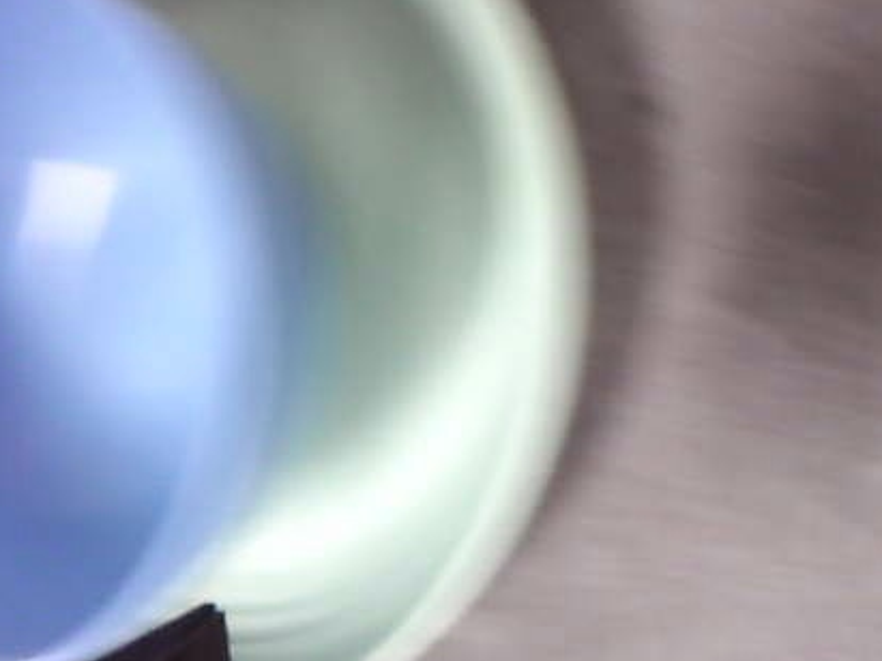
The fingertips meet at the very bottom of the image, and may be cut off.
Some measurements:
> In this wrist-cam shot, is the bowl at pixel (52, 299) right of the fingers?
No.
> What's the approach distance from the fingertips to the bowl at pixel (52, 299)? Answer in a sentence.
Along where the gripper points, the separation between its tips and the bowl at pixel (52, 299) is 12.8 cm.
